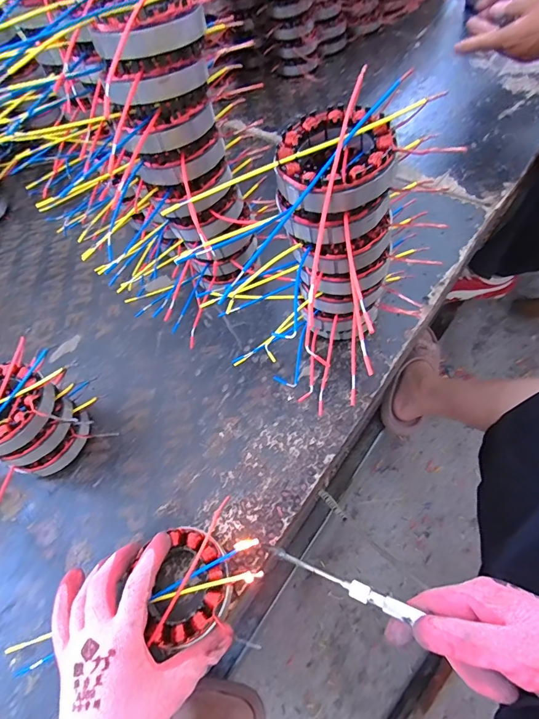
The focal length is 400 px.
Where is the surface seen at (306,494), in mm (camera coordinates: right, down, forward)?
(35, 129, 381)

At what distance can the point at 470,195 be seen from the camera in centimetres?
54.8

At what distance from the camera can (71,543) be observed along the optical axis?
38.6 cm

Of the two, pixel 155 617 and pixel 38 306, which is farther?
pixel 38 306

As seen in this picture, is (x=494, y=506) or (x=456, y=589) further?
(x=494, y=506)

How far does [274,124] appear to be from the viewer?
2.310 ft

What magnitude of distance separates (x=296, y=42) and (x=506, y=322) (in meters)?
0.808

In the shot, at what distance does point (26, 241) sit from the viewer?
64.3 centimetres

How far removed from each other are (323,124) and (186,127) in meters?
0.122

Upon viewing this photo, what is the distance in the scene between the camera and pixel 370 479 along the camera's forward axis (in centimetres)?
90.9

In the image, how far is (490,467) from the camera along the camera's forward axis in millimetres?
585

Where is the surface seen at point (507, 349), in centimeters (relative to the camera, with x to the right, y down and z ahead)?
(60.6, -2.4, 101.8)

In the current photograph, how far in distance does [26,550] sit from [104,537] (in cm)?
7.9

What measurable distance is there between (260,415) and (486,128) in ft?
1.880

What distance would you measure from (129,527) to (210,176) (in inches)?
13.89

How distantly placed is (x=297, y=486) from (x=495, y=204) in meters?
0.448

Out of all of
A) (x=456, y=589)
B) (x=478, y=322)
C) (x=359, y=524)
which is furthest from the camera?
(x=478, y=322)

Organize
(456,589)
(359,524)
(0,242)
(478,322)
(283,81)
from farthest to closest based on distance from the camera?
(478,322) → (359,524) → (283,81) → (0,242) → (456,589)

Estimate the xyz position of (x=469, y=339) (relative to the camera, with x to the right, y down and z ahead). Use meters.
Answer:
(0.520, -0.052, 1.037)

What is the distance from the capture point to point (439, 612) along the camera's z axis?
0.284 m

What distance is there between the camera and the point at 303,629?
0.778m

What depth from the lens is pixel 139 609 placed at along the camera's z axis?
0.291 m

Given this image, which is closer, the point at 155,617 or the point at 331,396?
the point at 155,617
